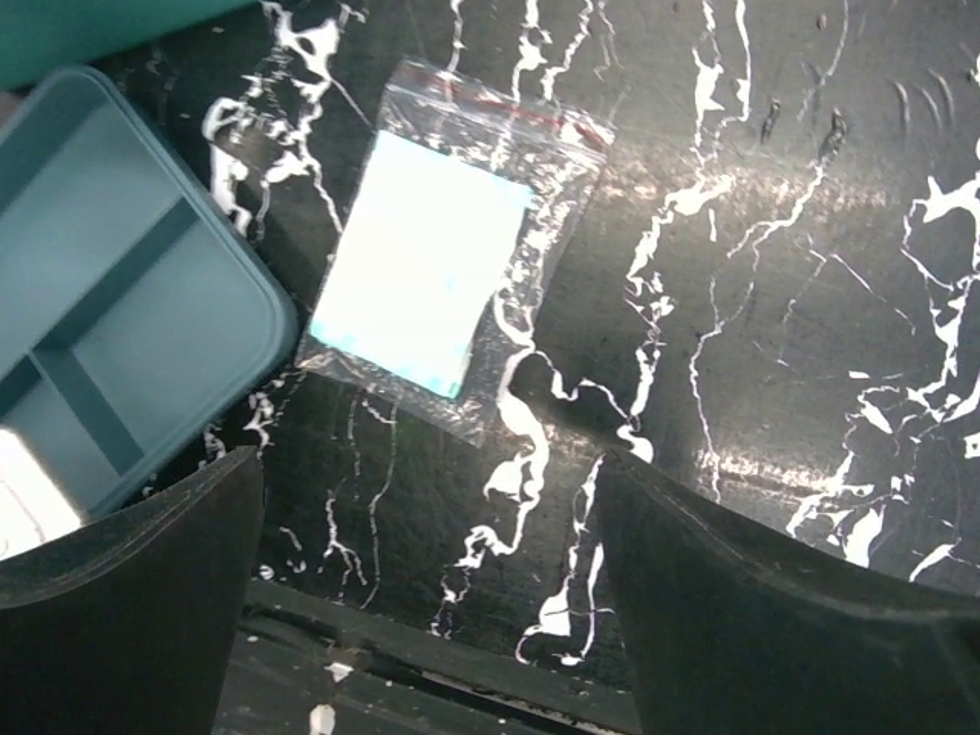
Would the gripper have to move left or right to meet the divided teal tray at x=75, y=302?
For the divided teal tray at x=75, y=302, it's left.
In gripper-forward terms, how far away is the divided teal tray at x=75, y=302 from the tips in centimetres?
Close to 14.4 centimetres.
